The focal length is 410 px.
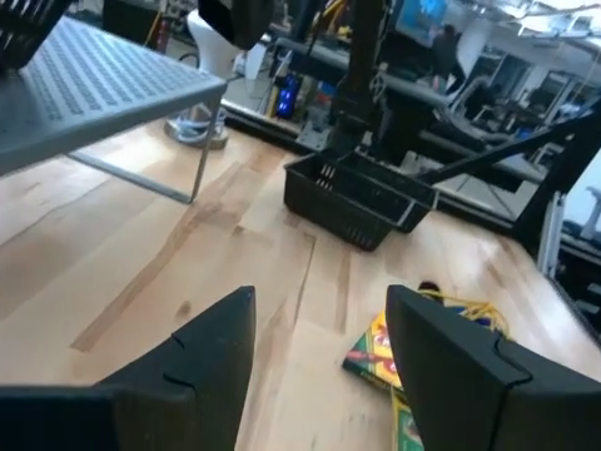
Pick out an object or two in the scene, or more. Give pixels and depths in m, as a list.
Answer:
- crayon box [378,351]: 0.320 m

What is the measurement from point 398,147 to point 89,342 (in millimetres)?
1046

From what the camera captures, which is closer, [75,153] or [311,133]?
[75,153]

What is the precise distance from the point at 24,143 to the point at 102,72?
0.501 feet

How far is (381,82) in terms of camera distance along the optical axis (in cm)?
68.6

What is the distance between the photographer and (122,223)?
1.227ft

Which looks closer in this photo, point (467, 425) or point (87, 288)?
point (467, 425)

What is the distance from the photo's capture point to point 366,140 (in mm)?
753

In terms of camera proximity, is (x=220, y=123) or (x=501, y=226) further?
(x=501, y=226)

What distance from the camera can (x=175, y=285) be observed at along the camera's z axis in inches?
12.91

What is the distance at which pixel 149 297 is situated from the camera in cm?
30.5

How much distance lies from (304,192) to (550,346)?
0.326 m

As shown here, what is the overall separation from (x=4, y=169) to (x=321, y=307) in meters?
0.272

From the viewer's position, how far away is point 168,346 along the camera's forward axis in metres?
0.069

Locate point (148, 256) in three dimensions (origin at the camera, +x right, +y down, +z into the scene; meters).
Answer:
(-0.132, 0.027, 0.347)

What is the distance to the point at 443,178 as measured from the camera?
75.8cm

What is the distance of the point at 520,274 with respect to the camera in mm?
610

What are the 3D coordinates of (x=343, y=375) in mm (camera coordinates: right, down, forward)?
(32, 113, 306)
